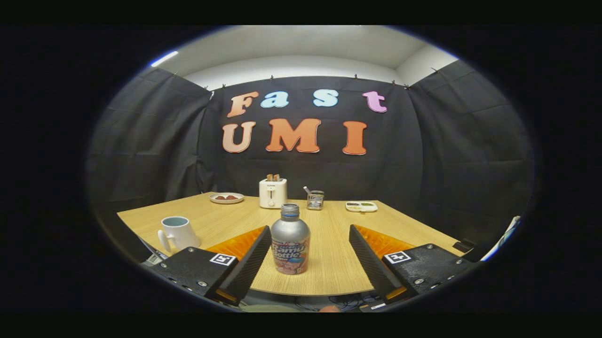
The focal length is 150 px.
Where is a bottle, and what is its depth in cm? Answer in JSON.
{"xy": [291, 234], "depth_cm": 22.9}
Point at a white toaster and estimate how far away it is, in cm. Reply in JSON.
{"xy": [273, 189], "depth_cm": 74.3}
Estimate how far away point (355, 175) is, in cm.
93.5
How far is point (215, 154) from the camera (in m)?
1.046
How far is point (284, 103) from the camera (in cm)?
97.9
